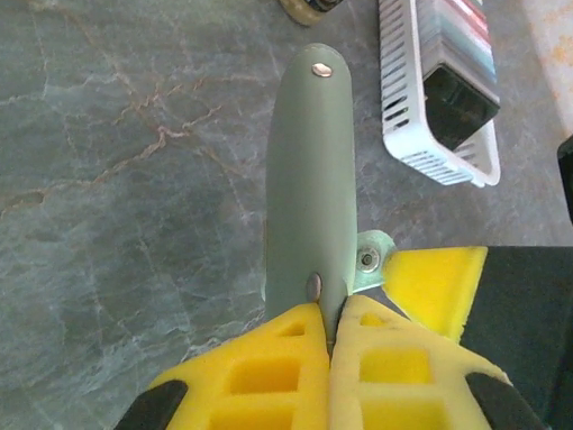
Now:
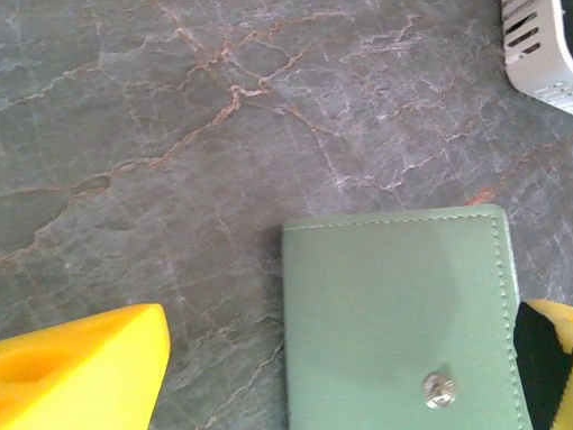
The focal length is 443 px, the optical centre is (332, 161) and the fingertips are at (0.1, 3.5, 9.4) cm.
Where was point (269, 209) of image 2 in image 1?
[184, 234]
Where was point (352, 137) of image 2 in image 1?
[257, 180]
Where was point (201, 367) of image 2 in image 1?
[113, 372]
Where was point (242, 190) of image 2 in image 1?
[161, 215]
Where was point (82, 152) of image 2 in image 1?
[20, 169]
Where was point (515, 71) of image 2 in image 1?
[389, 140]
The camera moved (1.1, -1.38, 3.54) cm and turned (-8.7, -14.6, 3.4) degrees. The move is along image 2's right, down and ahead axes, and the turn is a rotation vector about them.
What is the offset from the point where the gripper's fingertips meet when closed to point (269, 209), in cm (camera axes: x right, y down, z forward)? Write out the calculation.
Same point in image 1: (184, 234)
Lens distortion: small
Corrected for the turn = (184, 234) rotated by (8.7, 14.6, -3.4) degrees = (306, 169)
Shift in y = 169 - 209 = -40 px
Pixels from centre = 169 - 161 = 8 px
Depth = (focal length * move down - pixels from centre * move ahead) / shift = (443 * (-1.38) - 8 * 3.54) / (-40) = (-611.34 - 28.32) / (-40) = -639.66 / (-40) = 16.0 cm
Right of the camera = (x - centre x) * depth / focal length = (269 - 332) * 16.0 / 443 = -2.3 cm
Down from the camera = (y - centre y) * depth / focal length = (209 - 161) * 16.0 / 443 = 1.7 cm
From the fingertips = (right, down, depth) - fingertips = (-2.3, 1.7, 16.0) - (0.1, 3.5, 9.4) = (-2.4, -1.8, 6.6) cm
Is that point where the fingertips would close? no
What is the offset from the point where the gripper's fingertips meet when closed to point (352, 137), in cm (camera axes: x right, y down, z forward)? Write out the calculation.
Same point in image 1: (257, 180)
Lens distortion: small
Corrected for the turn = (257, 180) rotated by (8.7, 14.6, -3.4) degrees = (370, 113)
Shift in y = 113 - 137 = -24 px
Pixels from centre = 113 - 161 = -48 px
Depth = (focal length * move down - pixels from centre * move ahead) / shift = (443 * (-1.38) - (-48) * 3.54) / (-24) = (-611.34 - (-169.92)) / (-24) = -441.42 / (-24) = 18.4 cm
Right of the camera = (x - centre x) * depth / focal length = (352 - 332) * 18.4 / 443 = 0.8 cm
Down from the camera = (y - centre y) * depth / focal length = (137 - 161) * 18.4 / 443 = -1.0 cm
From the fingertips = (right, down, depth) - fingertips = (0.8, -1.0, 18.4) - (0.1, 3.5, 9.4) = (0.7, -4.5, 9.0) cm
Is that point where the fingertips would close? no
